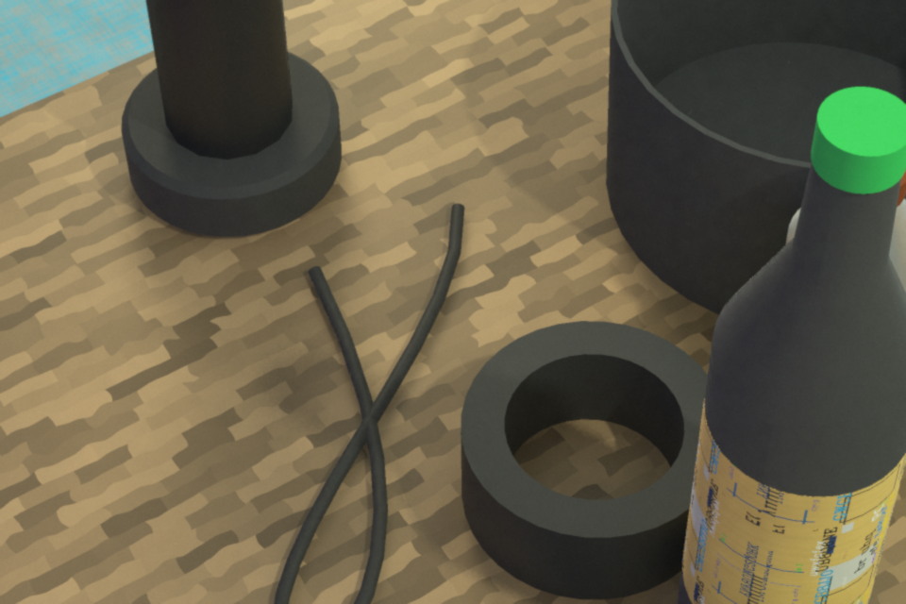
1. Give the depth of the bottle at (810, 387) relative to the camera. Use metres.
0.723
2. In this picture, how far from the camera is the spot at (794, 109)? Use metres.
1.082
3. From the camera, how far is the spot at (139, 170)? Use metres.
1.025
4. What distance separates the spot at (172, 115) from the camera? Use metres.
1.016
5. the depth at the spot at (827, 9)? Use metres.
1.093
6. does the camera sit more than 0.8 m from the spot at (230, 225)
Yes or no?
Yes.
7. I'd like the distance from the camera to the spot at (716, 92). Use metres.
1.090
